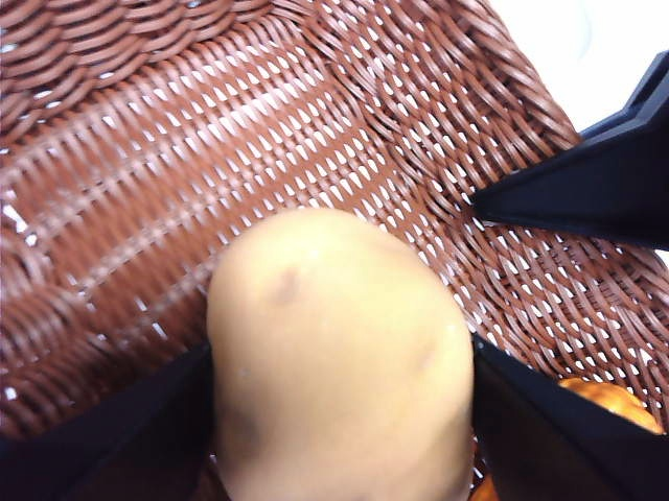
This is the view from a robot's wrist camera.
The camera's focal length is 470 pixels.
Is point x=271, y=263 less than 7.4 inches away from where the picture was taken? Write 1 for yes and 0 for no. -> 1
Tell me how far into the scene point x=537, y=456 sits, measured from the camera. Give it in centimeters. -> 9.1 centimeters.
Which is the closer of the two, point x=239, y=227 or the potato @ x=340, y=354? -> The potato @ x=340, y=354.
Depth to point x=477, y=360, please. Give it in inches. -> 4.5 inches.
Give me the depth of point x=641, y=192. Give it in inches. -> 5.2 inches.
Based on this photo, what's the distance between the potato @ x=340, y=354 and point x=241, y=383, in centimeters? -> 2.1 centimeters.
